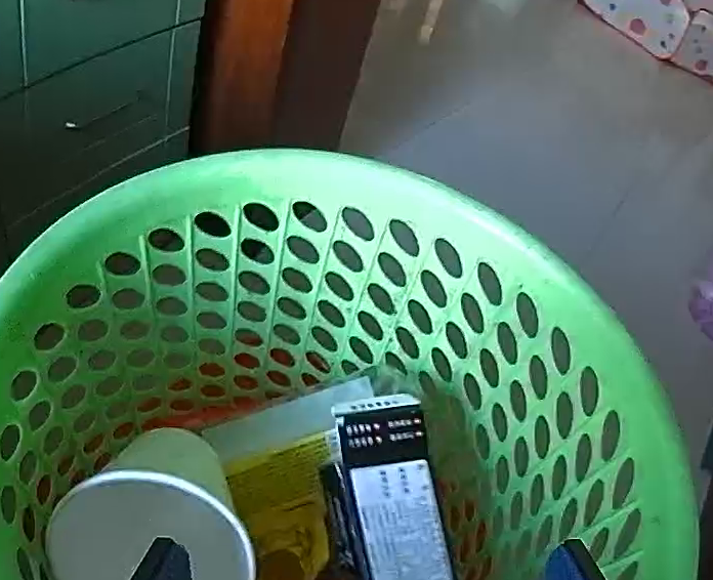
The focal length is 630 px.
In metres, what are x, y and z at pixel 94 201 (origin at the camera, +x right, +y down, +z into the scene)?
(-0.104, -0.038, 0.237)

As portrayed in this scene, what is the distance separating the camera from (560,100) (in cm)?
226.4

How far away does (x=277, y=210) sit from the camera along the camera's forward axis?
0.29m

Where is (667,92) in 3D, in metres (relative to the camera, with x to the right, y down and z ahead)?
(1.520, -1.032, 2.784)

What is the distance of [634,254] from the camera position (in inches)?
66.35

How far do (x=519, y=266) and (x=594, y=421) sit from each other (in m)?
0.08

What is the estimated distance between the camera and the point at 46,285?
21.6cm

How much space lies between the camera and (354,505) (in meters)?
0.25

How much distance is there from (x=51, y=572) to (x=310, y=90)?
40.35 inches

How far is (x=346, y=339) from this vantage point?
352 mm

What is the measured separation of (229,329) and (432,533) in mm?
150

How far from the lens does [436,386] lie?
1.128 ft

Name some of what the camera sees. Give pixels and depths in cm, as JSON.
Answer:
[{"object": "yellow wrappers", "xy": [291, 485], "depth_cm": 28.8}, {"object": "black box", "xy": [406, 546], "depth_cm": 24.9}, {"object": "white paper cup", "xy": [158, 515], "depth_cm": 20.1}, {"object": "green basket", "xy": [322, 239], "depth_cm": 31.0}]

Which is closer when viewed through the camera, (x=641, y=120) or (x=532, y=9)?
(x=641, y=120)

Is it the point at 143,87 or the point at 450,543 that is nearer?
the point at 450,543

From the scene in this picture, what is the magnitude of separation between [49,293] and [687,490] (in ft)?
0.83

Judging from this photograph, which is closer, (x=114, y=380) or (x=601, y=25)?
(x=114, y=380)

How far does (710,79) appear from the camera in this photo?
3187 mm
